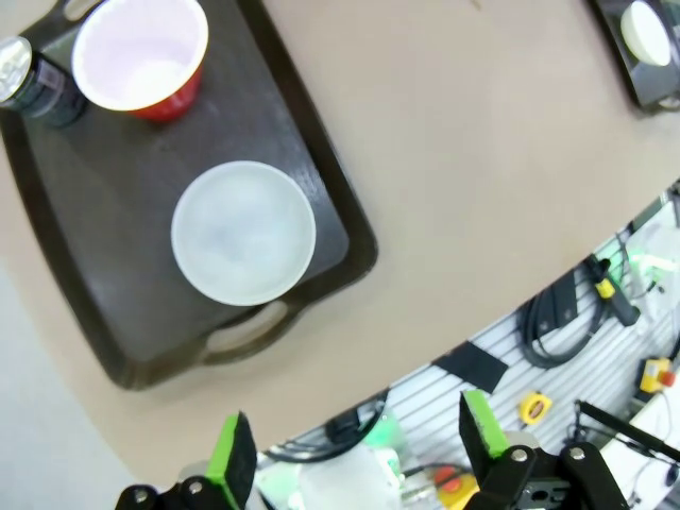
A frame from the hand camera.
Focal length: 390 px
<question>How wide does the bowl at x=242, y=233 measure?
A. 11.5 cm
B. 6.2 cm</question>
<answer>A.</answer>
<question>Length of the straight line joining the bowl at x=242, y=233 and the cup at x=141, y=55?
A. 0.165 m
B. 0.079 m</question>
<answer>A.</answer>
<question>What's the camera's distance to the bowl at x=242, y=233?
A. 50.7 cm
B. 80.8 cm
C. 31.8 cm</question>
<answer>C.</answer>
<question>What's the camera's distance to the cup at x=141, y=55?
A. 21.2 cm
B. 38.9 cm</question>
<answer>A.</answer>
